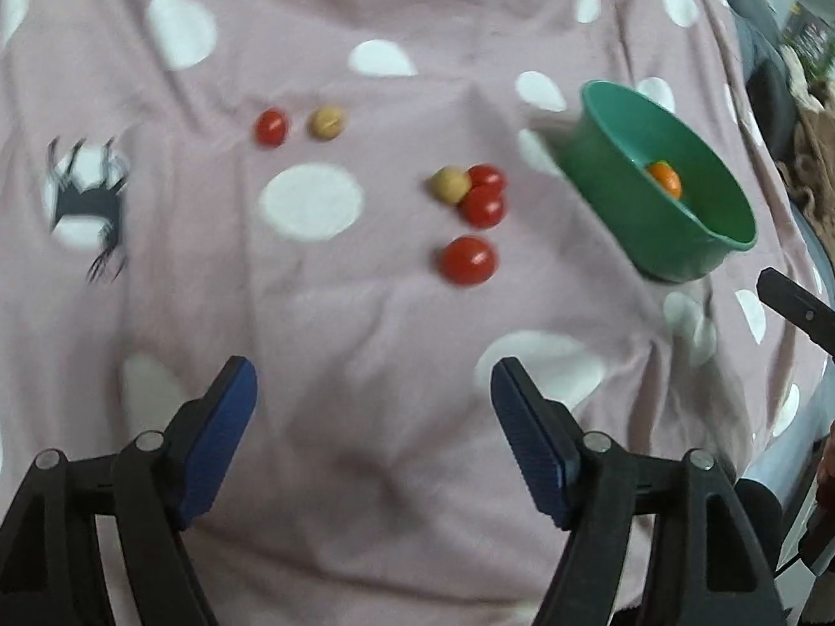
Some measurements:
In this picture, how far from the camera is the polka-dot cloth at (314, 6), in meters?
0.303 meters.
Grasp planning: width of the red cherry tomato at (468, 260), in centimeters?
3.5 centimeters.
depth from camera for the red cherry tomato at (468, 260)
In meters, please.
0.218 meters.
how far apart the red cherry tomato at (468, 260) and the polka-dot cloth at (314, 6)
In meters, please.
0.275 meters.
